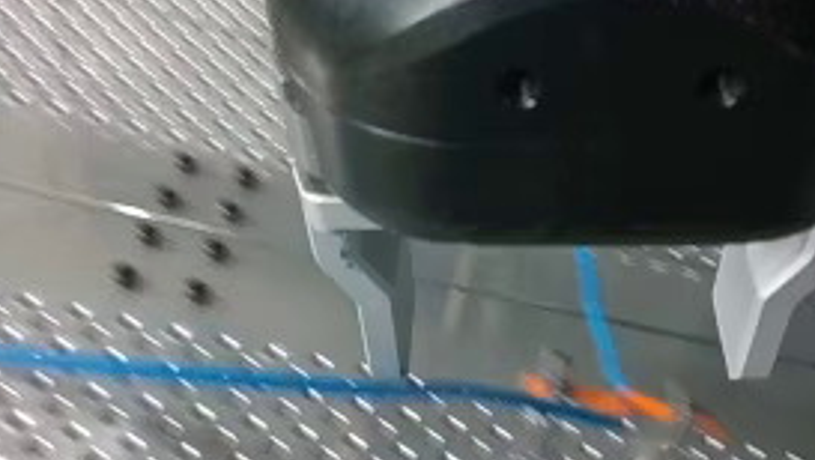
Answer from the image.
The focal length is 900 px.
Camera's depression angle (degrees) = 37
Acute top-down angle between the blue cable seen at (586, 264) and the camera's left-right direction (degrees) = 89
